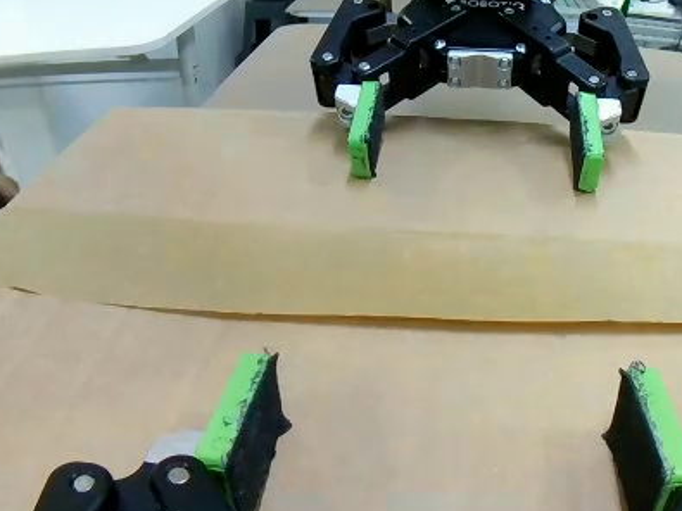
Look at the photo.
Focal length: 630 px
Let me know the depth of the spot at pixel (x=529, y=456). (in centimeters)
Roughly 13.9 centimeters
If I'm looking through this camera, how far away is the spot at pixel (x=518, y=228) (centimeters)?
Roughly 21.6 centimeters
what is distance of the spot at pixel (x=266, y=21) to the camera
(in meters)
Roughly 3.094 meters
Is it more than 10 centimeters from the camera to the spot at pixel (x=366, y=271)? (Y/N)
Y
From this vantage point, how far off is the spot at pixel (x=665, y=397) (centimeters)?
Roughly 11.4 centimeters
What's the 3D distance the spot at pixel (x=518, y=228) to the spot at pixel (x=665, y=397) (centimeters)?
Roughly 10.9 centimeters
